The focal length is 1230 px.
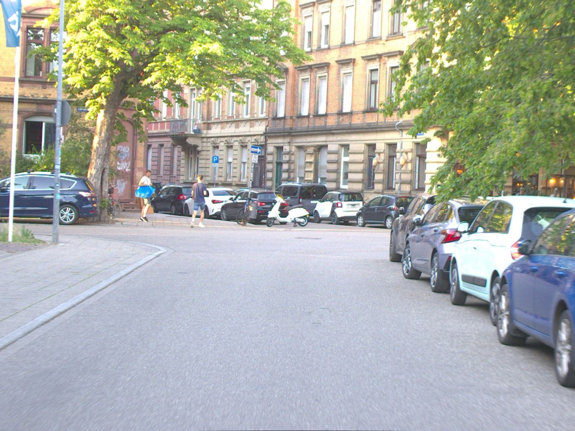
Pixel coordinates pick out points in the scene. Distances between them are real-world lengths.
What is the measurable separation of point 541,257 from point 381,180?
49.1 m

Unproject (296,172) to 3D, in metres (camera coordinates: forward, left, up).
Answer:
(68.62, -0.49, 2.38)

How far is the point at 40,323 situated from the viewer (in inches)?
527

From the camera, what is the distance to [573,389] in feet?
31.9

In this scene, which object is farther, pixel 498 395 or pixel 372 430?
pixel 498 395

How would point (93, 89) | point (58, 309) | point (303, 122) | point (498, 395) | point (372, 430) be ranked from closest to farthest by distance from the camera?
point (372, 430) → point (498, 395) → point (58, 309) → point (93, 89) → point (303, 122)

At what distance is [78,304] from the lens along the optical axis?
15418 millimetres

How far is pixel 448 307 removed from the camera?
16615mm

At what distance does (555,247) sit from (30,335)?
17.1ft

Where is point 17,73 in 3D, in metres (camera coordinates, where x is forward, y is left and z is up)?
(51.52, 11.27, 5.92)

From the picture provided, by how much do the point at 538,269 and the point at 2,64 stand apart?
42924mm

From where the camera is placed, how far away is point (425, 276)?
21150 millimetres

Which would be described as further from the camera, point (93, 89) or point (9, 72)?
point (9, 72)

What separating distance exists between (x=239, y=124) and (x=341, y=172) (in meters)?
14.2

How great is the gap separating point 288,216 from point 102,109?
977 cm

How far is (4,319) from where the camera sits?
1350cm

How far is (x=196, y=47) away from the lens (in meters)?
39.8

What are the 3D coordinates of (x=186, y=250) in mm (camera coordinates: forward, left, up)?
(28172, 2303, -792)

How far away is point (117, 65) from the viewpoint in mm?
39069

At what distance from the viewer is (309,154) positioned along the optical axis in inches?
2681

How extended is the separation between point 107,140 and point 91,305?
2699 centimetres

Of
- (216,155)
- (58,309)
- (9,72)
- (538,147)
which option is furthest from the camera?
(216,155)

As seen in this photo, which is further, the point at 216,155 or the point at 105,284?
the point at 216,155
